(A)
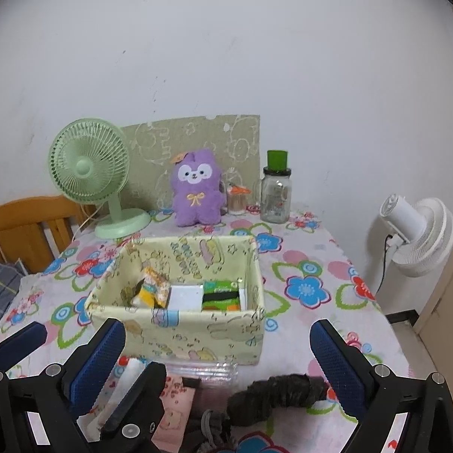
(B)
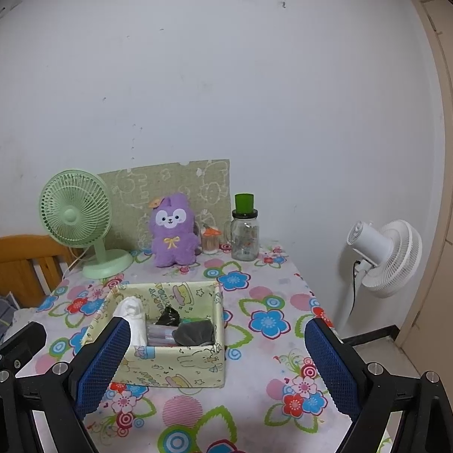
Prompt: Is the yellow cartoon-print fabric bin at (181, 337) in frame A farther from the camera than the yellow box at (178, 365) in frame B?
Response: nope

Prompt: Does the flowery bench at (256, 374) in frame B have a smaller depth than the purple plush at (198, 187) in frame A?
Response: yep

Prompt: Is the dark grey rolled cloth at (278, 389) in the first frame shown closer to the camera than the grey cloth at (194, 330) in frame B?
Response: yep

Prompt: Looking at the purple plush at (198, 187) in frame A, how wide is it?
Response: approx. 12.2cm

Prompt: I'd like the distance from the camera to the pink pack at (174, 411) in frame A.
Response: approx. 17.3cm

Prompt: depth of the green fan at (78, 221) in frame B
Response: approx. 49.2cm

